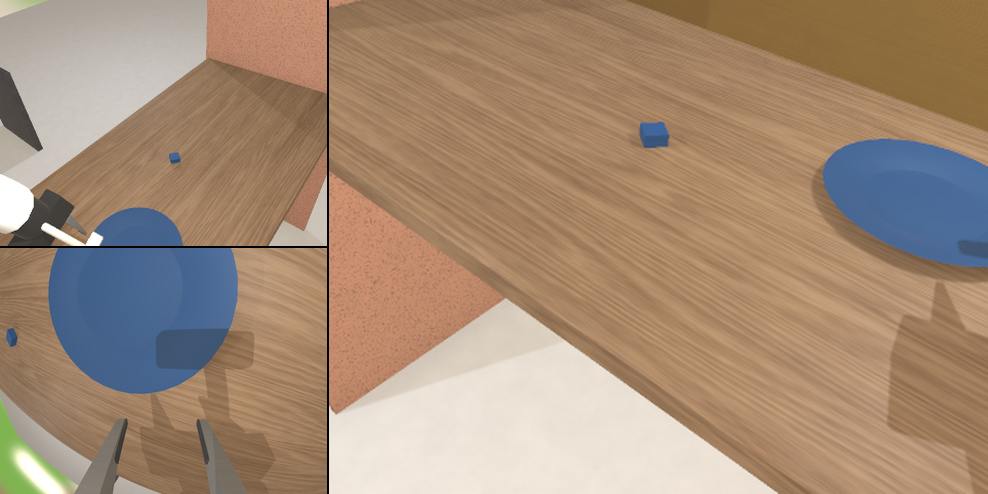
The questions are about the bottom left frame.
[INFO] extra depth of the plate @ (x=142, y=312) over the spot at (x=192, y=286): 0.029 m.
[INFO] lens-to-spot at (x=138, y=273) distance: 0.155 m.
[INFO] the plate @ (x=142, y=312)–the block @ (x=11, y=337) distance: 0.332 m.
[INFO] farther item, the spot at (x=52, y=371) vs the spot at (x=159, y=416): The spot at (x=52, y=371).
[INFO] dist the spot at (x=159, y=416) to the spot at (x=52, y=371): 0.216 m.
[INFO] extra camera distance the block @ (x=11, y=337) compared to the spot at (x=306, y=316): 0.147 m.
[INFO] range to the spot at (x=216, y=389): 0.183 m.
